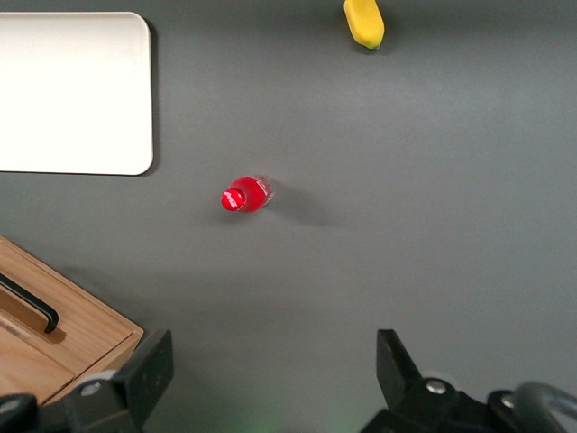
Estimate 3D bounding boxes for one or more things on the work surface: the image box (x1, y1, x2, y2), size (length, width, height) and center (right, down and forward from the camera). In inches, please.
- red soda bottle: [221, 176, 274, 213]; [1.8, 1.7, 7.5]; [-2.0, -1.4, 20.3] in

